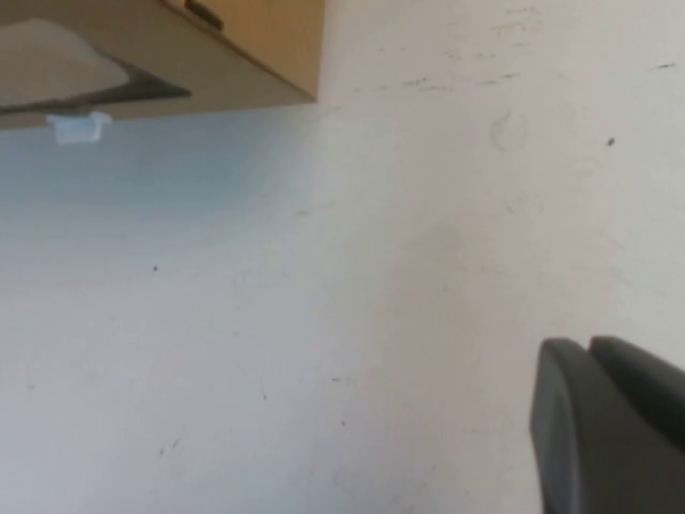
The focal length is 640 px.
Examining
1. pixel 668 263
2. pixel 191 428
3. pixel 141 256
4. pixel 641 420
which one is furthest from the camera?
pixel 141 256

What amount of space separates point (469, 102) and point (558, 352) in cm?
29.8

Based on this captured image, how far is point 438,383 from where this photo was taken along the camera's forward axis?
13.28 inches

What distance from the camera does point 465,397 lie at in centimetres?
32.9

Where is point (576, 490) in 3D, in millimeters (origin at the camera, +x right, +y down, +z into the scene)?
(27, 25, 73)

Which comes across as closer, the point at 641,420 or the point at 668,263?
the point at 641,420

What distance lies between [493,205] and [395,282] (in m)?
0.07

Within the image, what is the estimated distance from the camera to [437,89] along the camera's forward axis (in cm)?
39.4

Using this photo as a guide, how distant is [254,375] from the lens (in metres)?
0.39

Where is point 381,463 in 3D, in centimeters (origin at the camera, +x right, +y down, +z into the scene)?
(2.5, 10.4, 33.9)

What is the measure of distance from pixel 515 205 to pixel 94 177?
33.5cm

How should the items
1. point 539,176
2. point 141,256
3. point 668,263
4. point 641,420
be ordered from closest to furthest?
point 641,420 < point 668,263 < point 539,176 < point 141,256

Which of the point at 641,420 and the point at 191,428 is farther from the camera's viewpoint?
the point at 191,428

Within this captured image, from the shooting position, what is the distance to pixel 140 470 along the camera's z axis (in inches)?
16.07

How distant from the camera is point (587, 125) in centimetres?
34.3

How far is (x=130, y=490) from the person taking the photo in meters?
0.41

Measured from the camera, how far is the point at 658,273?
0.30 meters

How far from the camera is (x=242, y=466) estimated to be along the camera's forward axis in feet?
1.23

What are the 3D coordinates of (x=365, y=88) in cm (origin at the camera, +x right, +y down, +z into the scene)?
(2.0, -11.4, 42.0)

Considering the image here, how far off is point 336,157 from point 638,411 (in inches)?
13.35

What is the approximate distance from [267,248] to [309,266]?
1.42 inches

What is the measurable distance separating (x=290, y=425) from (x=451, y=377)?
3.85 inches

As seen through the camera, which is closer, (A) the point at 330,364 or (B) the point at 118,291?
(A) the point at 330,364
